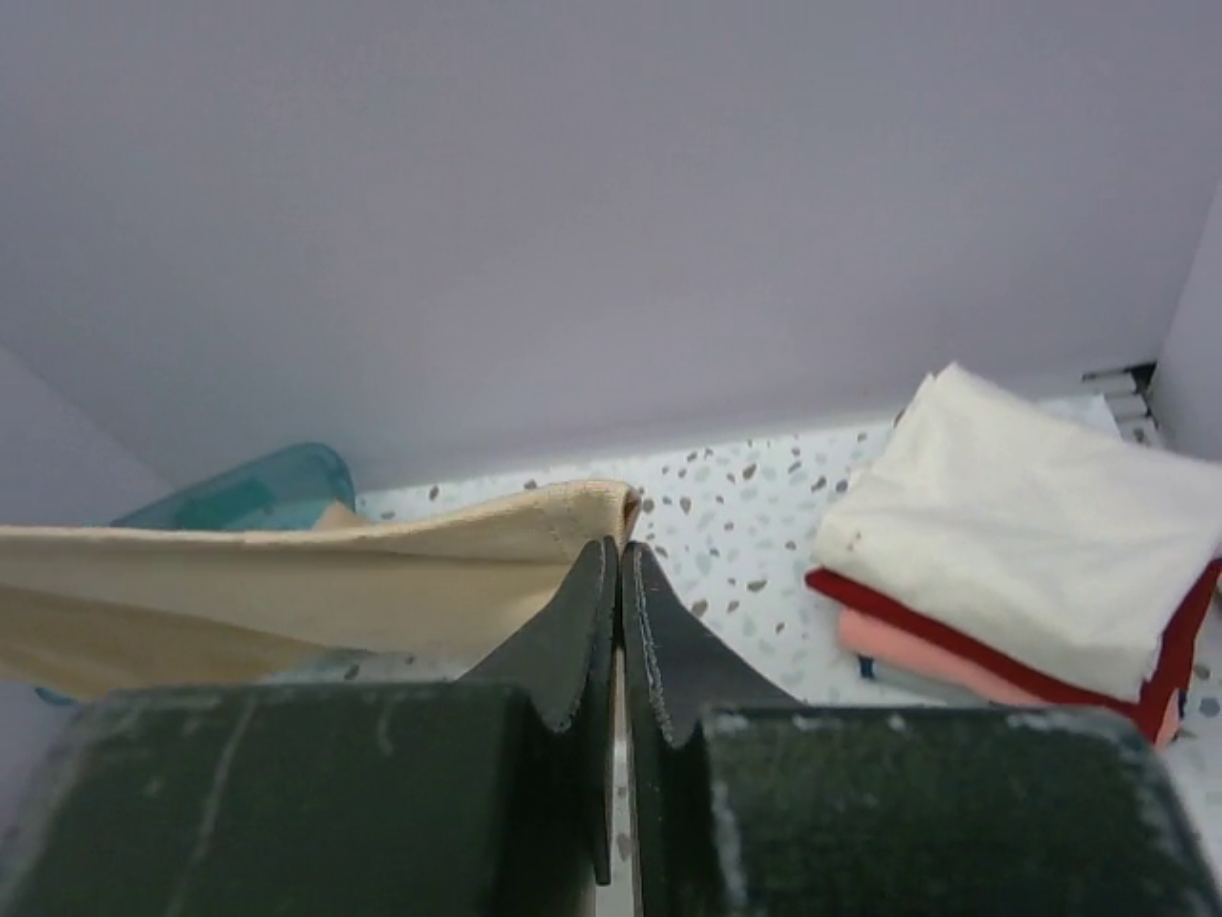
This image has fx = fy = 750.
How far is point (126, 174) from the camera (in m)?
0.649
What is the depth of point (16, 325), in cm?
80.6
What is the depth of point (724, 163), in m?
0.603
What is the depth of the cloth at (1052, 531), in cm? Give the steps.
True size ~ 23.0 cm
Edges: (886, 451), (1183, 594)
Apparent size = sqrt((1183 - 886)**2 + (594 - 451)**2) = 330 px
Distance from the camera = focal length * true size / apparent size = 750 * 23.0 / 330 = 52.3 cm
